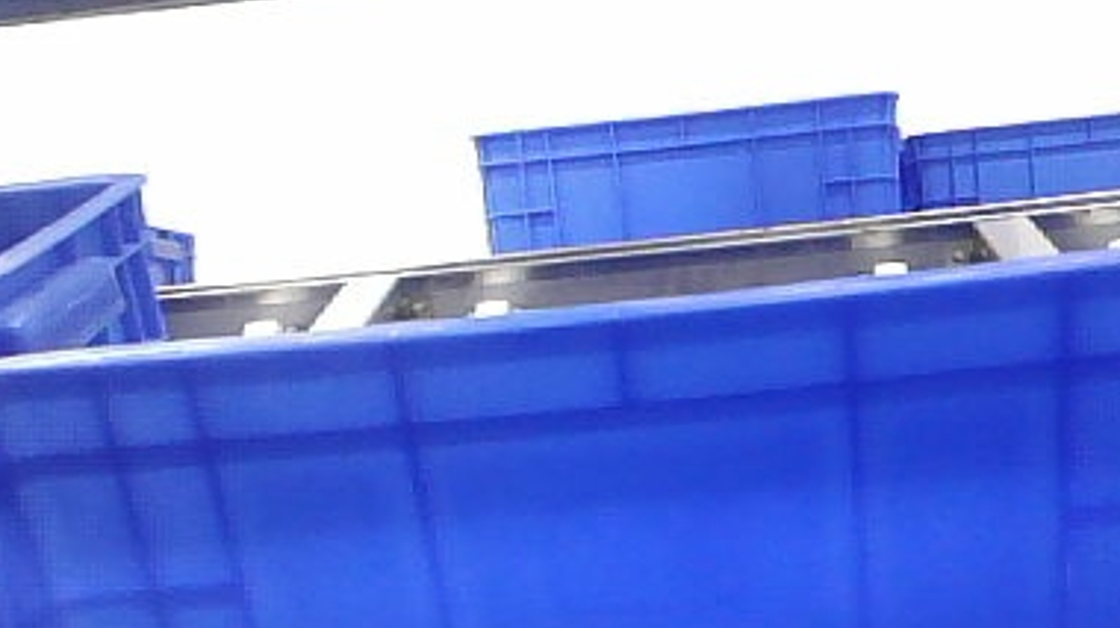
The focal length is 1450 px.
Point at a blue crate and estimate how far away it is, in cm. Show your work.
Location: (782, 163)
Edge pixels: (485, 194), (898, 151)
Size in the image = √((898 − 485)² + (194 − 151)²) = 415 px
Physical size ≈ 43.0 cm
Distance from the camera = focal length × physical size ÷ size in the image = 1450 × 43.0 ÷ 415 = 150.2 cm
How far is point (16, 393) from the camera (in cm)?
45.4
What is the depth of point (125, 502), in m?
0.469
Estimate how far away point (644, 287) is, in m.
1.137
